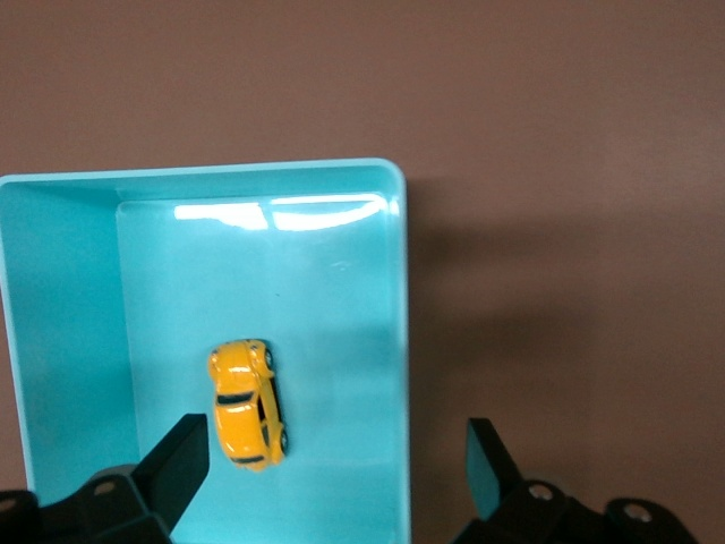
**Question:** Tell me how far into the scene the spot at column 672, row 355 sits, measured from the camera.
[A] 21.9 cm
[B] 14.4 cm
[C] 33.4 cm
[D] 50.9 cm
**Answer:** [C] 33.4 cm

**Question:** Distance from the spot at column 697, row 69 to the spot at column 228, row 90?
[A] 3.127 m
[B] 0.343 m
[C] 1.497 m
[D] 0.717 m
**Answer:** [B] 0.343 m

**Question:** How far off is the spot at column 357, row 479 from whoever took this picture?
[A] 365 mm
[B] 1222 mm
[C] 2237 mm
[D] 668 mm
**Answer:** [A] 365 mm

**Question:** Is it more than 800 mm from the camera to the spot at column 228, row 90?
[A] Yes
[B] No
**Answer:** [B] No

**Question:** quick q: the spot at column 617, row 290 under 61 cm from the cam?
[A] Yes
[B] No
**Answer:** [A] Yes

